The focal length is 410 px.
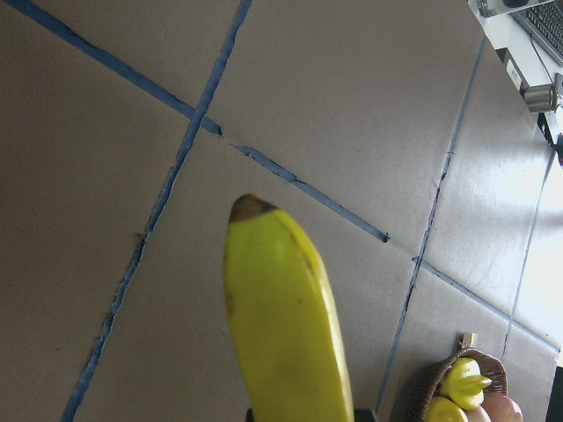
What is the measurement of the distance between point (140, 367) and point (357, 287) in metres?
0.272

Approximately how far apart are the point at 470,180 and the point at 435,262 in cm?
15.9

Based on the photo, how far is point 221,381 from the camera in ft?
1.249

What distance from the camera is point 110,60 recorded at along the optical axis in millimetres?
296

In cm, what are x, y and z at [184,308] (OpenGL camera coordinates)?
(-8.4, -8.1, -35.0)

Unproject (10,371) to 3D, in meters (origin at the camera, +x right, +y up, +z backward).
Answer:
(-0.180, -0.105, -0.269)

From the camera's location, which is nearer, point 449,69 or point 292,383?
point 292,383

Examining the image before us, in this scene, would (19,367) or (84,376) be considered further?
(84,376)

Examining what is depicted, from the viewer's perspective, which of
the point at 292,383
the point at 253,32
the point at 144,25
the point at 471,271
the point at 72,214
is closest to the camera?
the point at 292,383

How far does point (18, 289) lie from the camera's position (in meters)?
0.269

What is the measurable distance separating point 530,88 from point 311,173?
0.703 metres

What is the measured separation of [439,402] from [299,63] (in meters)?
0.489

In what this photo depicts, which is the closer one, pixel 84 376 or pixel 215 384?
pixel 84 376

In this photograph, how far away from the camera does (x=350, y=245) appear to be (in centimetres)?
48.8

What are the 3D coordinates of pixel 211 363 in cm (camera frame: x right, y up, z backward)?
(-6.4, -13.7, -37.3)

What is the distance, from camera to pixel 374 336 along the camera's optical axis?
53.2cm

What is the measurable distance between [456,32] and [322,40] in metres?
0.294

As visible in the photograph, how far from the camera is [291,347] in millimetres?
126

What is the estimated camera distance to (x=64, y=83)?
27.8 cm

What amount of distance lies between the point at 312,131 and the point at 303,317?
1.088ft

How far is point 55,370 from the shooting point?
0.288 metres

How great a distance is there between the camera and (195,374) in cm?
36.2

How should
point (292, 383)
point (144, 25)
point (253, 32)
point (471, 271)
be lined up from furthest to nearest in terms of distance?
point (471, 271) → point (253, 32) → point (144, 25) → point (292, 383)
